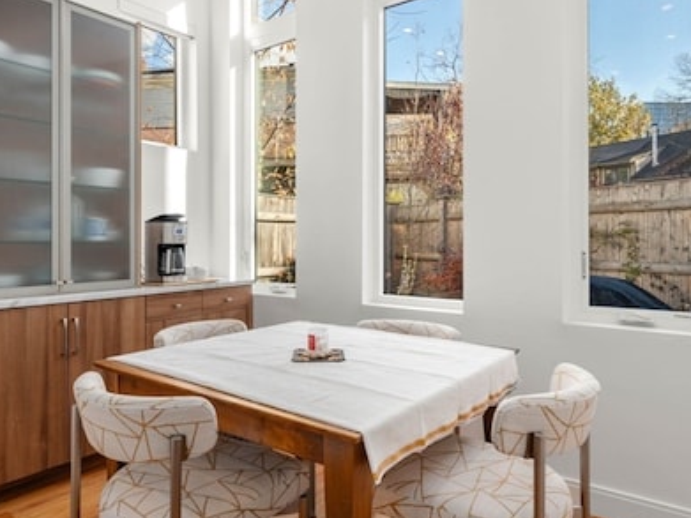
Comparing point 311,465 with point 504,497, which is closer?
point 504,497

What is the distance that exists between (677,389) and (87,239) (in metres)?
2.86

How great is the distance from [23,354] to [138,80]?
62.4 inches

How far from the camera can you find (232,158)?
13.2 feet

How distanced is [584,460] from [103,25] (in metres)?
3.02

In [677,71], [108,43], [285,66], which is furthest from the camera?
[285,66]

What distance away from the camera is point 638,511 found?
2473mm

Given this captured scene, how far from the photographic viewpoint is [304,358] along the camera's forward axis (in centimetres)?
195

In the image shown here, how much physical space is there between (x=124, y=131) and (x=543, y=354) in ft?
8.14

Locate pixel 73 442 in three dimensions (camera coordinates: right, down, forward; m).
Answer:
(-0.78, 0.52, 1.65)

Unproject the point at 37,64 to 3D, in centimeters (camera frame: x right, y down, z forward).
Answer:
(-153, -97, 278)

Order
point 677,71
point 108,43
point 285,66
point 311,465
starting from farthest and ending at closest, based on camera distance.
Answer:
point 285,66 → point 108,43 → point 677,71 → point 311,465

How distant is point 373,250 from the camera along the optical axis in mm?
3370

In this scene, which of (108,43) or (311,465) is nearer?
(311,465)

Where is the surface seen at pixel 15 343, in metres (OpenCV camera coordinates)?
(-1.51, 0.38, 2.61)

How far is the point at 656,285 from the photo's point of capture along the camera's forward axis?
2507mm

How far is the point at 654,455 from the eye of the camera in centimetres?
244

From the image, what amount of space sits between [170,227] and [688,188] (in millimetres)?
2768

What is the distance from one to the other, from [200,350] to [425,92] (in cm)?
193

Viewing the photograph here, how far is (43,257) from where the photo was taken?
2.85m

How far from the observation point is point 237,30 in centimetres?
396

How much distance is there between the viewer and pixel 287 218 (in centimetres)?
381

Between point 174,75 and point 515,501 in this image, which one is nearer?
point 515,501
